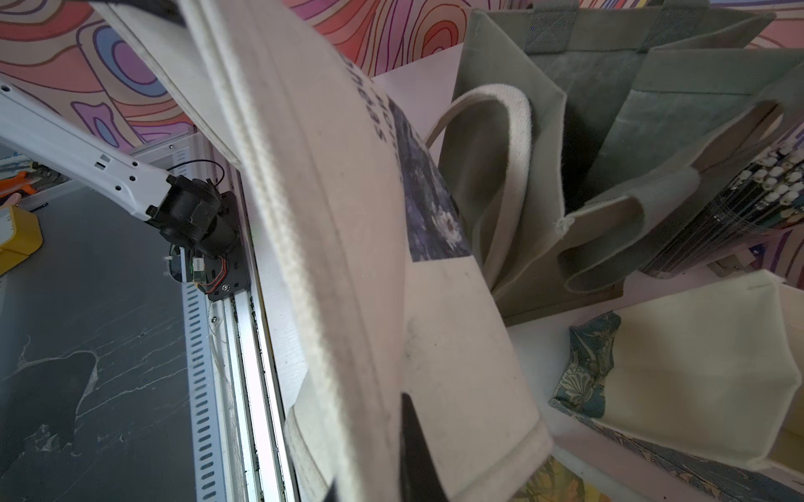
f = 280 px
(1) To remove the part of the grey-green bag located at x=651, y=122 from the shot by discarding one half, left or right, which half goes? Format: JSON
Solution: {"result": "right"}
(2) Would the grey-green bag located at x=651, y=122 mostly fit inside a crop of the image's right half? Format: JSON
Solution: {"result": "yes"}
